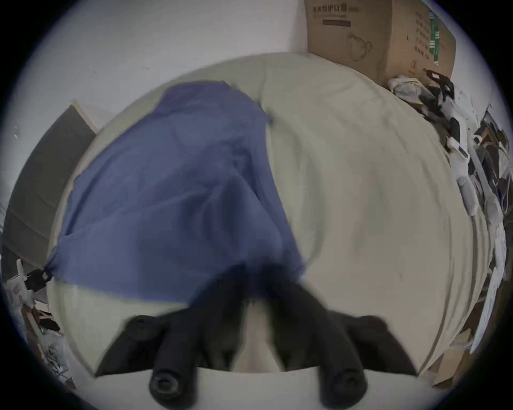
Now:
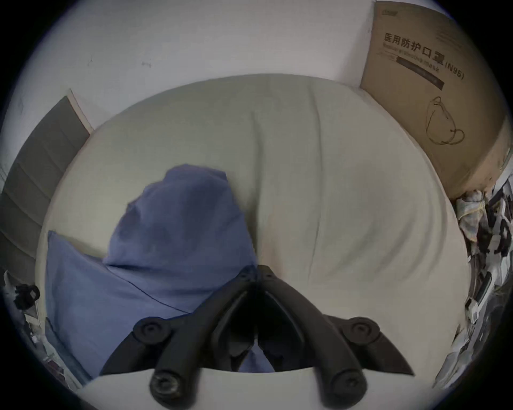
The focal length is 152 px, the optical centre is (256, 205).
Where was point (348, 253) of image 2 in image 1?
[276, 81]
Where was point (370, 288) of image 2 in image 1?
[295, 86]
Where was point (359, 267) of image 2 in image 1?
[284, 82]
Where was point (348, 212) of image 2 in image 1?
[276, 75]
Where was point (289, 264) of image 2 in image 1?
[246, 86]
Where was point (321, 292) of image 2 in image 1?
[264, 88]
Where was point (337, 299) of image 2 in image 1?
[274, 89]
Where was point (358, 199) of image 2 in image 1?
[283, 72]
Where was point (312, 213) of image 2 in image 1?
[256, 77]
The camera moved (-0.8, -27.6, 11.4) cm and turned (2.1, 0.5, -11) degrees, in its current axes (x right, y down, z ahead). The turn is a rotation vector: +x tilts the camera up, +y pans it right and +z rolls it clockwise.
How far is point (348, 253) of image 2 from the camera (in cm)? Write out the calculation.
In image 1: (276, 81)
Lens distortion: too large to triangulate
Estimated depth ≈ 13.0 cm
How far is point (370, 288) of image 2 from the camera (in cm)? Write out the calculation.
In image 1: (295, 86)
Lens distortion: too large to triangulate
Estimated depth ≈ 10.9 cm
